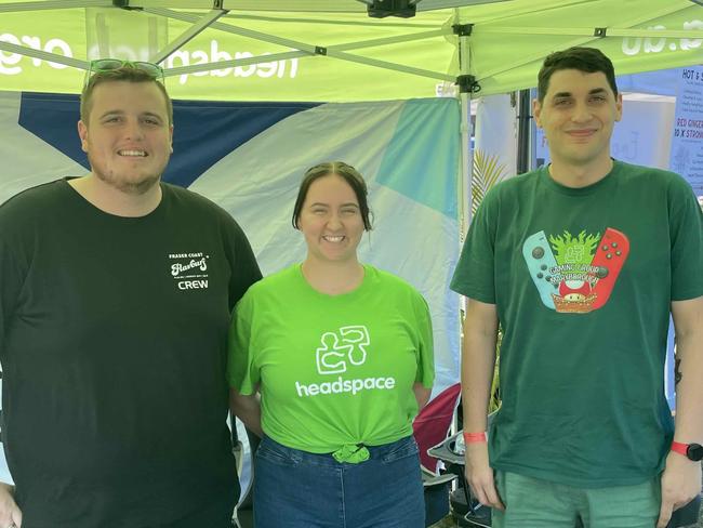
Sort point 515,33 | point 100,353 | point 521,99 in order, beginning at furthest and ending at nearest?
1. point 521,99
2. point 515,33
3. point 100,353

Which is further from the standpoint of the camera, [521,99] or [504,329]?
[521,99]

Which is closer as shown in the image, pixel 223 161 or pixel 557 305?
pixel 557 305

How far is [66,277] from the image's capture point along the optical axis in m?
1.46

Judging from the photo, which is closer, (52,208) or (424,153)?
(52,208)

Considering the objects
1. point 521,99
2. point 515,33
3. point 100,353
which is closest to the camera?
point 100,353

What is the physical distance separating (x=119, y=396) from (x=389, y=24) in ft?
8.14

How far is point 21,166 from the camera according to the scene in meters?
2.93

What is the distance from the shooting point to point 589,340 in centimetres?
149

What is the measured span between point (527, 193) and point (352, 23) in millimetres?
1931

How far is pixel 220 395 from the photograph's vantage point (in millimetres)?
1659

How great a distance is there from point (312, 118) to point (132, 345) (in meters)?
2.11

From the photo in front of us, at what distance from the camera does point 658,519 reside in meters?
1.52

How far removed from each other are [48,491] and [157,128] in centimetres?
85

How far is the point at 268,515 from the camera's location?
1.63m

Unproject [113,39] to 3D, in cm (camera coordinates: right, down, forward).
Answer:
(-91, -85, 256)

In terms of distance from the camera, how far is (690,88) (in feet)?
15.6

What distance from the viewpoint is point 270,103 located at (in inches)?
130

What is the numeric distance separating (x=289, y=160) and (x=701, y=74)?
3.26 metres

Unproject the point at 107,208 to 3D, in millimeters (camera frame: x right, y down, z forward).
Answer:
(-557, -127, 1538)

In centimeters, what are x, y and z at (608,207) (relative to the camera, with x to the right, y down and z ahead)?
(58, -13, 152)

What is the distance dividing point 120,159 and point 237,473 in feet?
2.79

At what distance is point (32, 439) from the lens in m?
1.47
